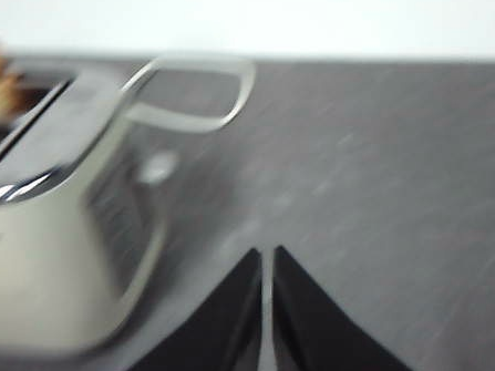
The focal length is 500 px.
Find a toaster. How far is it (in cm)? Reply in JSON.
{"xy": [35, 227], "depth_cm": 31.0}
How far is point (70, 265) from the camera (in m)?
0.338
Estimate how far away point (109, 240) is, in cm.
36.2
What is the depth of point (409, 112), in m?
0.642
